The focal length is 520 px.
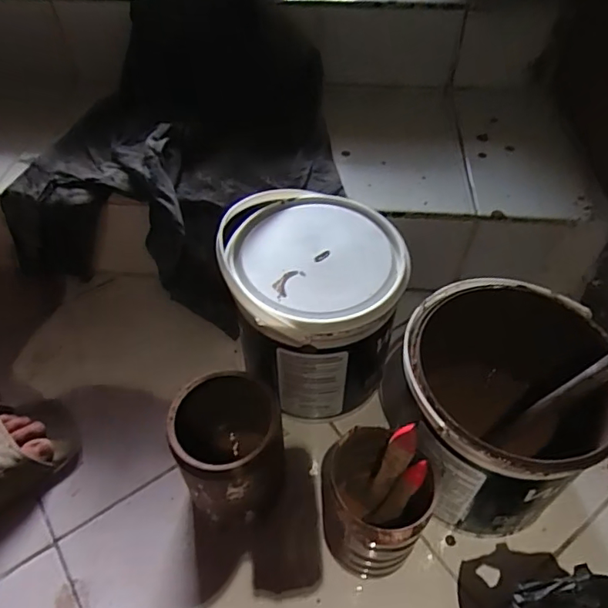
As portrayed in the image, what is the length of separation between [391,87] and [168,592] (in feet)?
2.581

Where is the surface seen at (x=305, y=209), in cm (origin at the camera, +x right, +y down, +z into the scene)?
(0.2, -10.5, 57.6)

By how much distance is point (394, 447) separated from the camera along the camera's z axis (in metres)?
0.425

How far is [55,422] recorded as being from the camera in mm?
616

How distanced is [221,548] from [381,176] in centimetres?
49.2

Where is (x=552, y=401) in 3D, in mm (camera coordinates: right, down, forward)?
(217, 85, 453)

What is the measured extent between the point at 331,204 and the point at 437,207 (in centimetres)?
15.5

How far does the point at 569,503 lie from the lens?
0.549 metres

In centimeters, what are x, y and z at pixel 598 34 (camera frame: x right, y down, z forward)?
(42.7, -39.1, 74.0)

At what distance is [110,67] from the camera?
36.07 inches

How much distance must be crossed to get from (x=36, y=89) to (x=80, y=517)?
0.777 meters

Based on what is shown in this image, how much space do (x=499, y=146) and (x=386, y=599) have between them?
23.65 inches

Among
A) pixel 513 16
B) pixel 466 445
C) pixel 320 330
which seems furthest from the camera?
pixel 513 16

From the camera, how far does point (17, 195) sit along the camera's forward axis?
698mm

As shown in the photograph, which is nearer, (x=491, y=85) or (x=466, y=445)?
(x=466, y=445)

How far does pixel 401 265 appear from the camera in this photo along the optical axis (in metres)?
0.514

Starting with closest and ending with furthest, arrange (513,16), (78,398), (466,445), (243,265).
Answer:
(466,445) → (243,265) → (78,398) → (513,16)

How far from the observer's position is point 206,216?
0.634 metres

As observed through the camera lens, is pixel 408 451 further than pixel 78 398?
No

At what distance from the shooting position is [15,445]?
22.47 inches

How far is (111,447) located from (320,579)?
0.278 m

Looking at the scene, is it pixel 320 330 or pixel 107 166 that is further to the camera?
pixel 107 166

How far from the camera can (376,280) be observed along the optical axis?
497 millimetres
